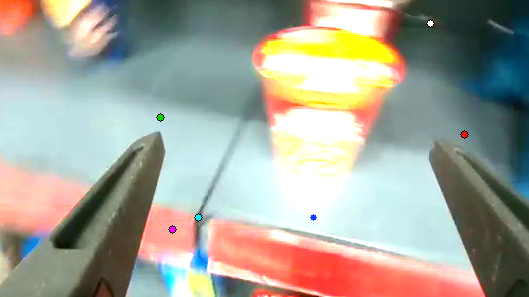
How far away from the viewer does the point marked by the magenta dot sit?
In camera coordinates, the point marked by the magenta dot has a depth of 28.0 cm.
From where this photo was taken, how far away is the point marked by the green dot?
From the lens, the point marked by the green dot is about 35.3 cm away.
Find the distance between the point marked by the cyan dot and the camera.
The point marked by the cyan dot is at a depth of 27.6 cm.
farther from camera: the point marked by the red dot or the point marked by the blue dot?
Depth comparison of the point marked by the red dot and the point marked by the blue dot: the farther is the point marked by the red dot.
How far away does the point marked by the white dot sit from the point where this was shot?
The depth at the point marked by the white dot is 42.0 cm.
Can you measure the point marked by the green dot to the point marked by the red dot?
Going straight from the point marked by the green dot to the point marked by the red dot covers 29.8 cm.
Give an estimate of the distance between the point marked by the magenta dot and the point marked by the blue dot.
The point marked by the magenta dot and the point marked by the blue dot are 11.2 cm apart.
